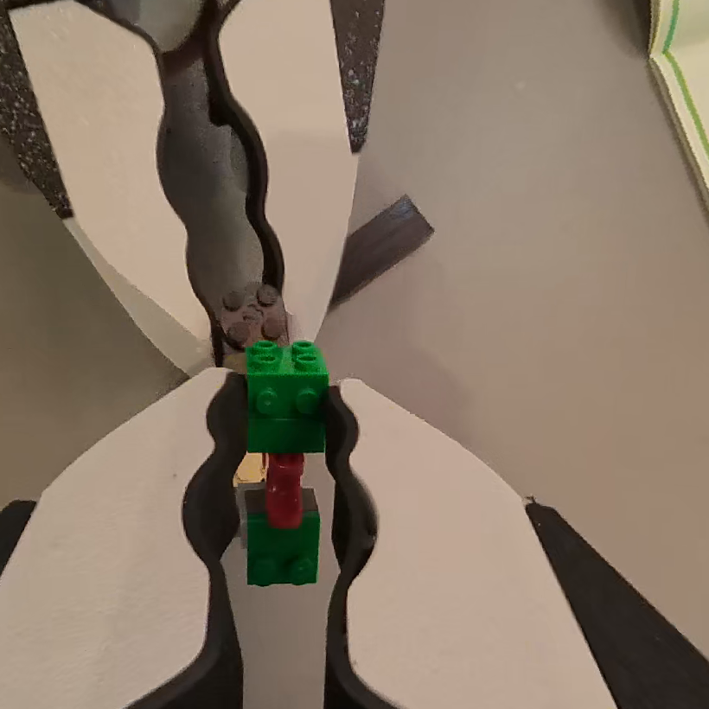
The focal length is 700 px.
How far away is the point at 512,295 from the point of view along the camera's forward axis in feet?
0.833

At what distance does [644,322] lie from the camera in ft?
0.845

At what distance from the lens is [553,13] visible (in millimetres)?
280

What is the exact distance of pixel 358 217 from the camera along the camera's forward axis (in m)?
0.253
